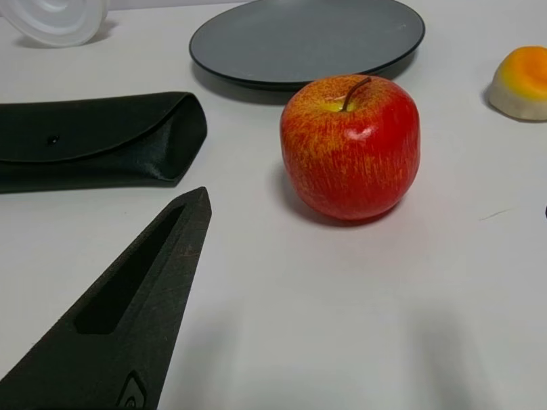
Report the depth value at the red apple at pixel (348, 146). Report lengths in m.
about 0.217m
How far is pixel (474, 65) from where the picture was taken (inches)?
about 15.9in
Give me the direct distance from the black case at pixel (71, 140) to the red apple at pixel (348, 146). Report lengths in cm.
about 20.3cm
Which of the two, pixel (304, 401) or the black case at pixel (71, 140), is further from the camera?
the black case at pixel (71, 140)
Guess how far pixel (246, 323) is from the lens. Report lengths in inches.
about 8.6in
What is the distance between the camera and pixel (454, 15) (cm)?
about 51.0cm
